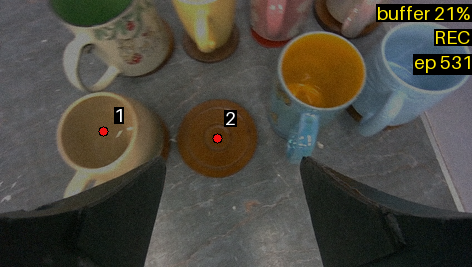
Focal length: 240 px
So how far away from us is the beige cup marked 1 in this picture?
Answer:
around 30.1 centimeters
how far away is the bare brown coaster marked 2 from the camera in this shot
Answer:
around 33.0 centimeters
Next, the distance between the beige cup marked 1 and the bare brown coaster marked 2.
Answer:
around 14.6 centimeters
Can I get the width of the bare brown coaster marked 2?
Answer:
around 10.8 centimeters
